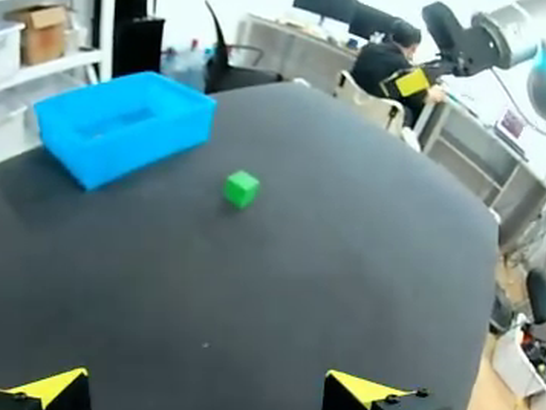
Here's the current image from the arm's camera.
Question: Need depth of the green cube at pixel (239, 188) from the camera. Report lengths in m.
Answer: 0.399 m.

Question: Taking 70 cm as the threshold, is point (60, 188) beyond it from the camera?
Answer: No.

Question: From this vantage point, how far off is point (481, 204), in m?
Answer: 0.727 m.

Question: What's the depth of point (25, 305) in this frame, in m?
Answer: 0.221 m.

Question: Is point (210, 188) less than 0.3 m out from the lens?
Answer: No.

